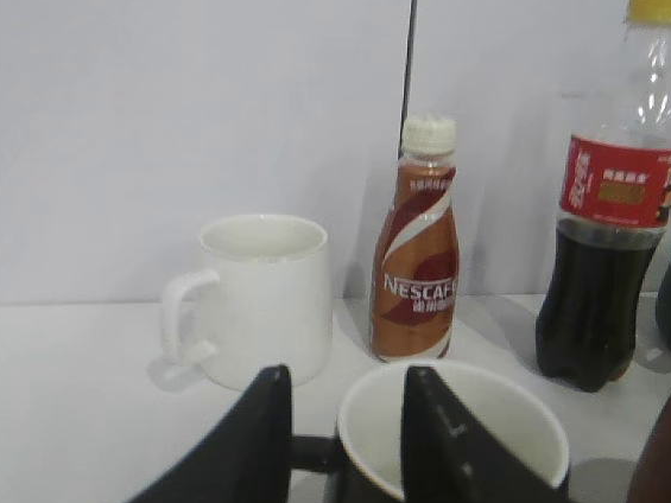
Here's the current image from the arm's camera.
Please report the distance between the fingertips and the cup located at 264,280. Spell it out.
Twenty-two centimetres.
